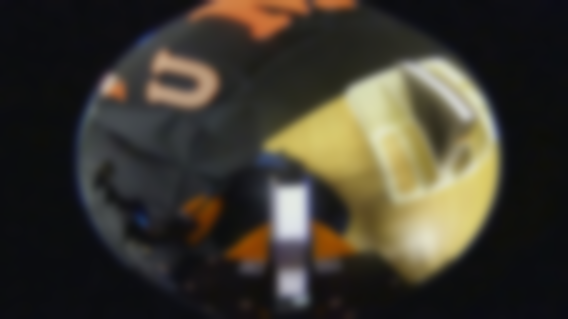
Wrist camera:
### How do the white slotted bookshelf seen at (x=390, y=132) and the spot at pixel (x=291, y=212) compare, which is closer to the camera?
The spot at pixel (x=291, y=212)

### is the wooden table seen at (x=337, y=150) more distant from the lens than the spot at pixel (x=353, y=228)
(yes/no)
Yes

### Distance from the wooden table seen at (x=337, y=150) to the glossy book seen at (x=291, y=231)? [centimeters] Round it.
Around 35 cm

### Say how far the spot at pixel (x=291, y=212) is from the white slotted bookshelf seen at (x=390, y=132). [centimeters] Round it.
Around 34 cm

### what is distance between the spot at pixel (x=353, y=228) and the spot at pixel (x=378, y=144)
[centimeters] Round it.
Around 25 cm

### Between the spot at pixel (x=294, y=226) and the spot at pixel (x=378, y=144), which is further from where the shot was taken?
The spot at pixel (x=378, y=144)

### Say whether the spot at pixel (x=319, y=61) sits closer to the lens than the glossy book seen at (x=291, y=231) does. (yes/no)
No

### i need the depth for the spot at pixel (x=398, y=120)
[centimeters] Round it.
Around 25 cm

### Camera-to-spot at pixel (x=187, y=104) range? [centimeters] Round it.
Around 38 cm

